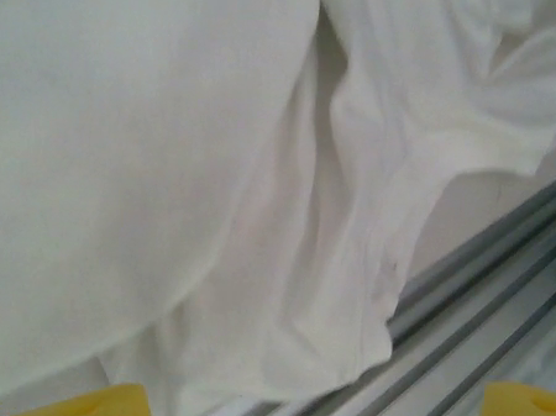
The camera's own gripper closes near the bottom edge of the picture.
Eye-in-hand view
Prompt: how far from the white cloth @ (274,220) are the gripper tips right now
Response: around 0.103 metres

